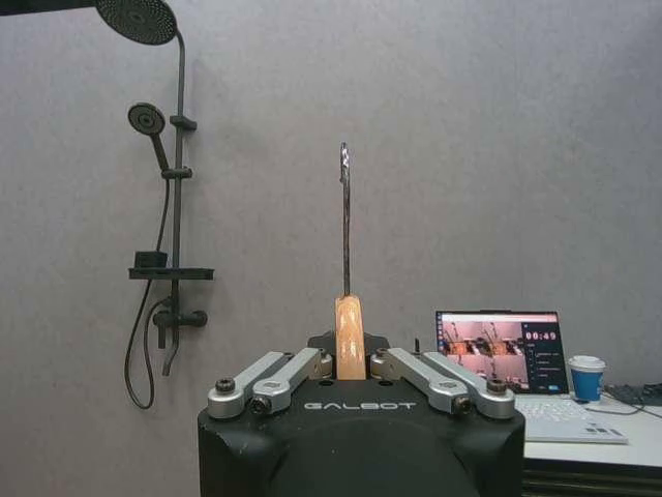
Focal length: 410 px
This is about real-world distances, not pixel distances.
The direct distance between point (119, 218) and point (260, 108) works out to 67.7 cm.
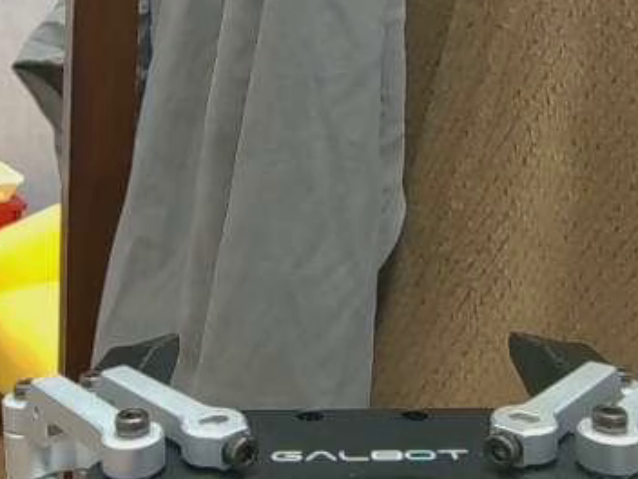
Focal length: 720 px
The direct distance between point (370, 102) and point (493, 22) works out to 5.9 cm.
